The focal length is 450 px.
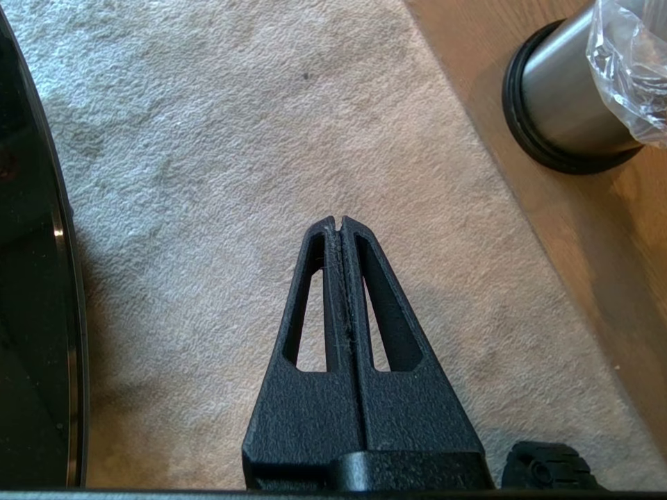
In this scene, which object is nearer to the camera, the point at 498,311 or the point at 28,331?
the point at 28,331

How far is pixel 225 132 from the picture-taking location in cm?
65.2

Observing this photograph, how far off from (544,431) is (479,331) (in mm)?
170

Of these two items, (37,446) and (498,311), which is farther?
(498,311)

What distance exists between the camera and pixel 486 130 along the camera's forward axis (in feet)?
2.280

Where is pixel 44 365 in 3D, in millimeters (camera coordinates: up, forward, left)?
(-54, 199, 134)

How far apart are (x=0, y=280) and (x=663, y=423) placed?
83.8 centimetres

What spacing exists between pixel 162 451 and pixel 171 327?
0.173 meters

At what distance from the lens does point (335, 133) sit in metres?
0.669

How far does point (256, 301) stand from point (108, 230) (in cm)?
23.3

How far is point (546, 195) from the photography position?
0.696m

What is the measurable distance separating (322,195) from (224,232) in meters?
0.150

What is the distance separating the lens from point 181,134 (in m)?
0.646

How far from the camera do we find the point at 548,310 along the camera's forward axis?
0.685 metres

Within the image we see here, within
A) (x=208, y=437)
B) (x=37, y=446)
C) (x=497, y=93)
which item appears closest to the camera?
(x=37, y=446)

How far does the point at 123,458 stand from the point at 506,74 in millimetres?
781

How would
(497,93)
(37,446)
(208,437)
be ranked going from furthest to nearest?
1. (497,93)
2. (208,437)
3. (37,446)

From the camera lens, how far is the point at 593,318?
69.1 centimetres

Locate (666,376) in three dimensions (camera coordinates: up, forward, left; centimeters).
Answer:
(-18.6, 69.8, -48.6)

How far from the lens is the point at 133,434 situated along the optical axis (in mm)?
609

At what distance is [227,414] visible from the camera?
24.60 inches

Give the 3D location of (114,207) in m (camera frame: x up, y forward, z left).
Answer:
(0.059, 0.629, 0.314)
